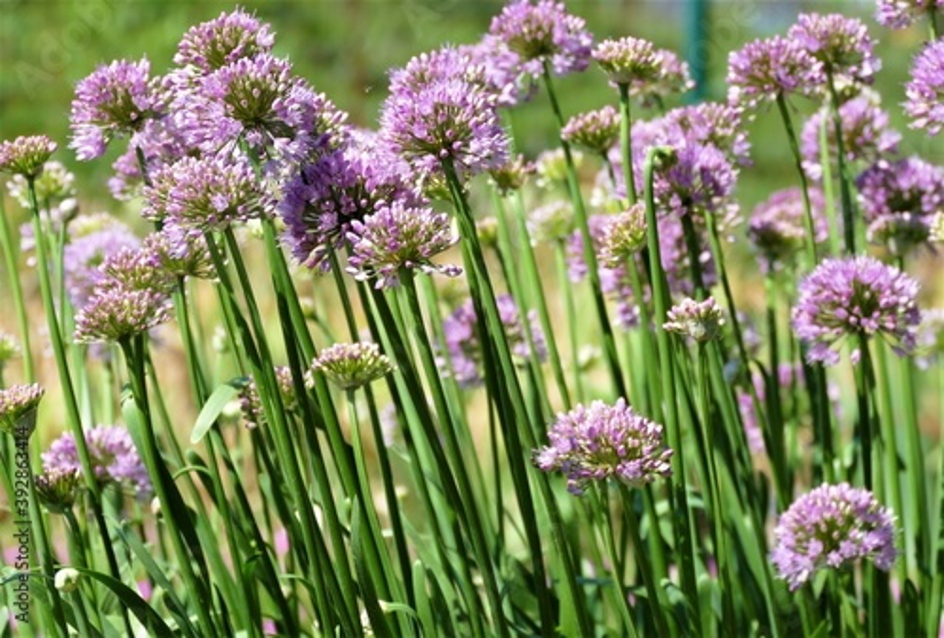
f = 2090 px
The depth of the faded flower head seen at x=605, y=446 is 76.4 cm.
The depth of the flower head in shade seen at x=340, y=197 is 76.4 cm.
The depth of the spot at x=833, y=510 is 84.0 cm.
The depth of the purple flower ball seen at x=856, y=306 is 85.8 cm.
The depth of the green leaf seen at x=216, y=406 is 78.5 cm.
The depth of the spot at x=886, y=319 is 85.5 cm.
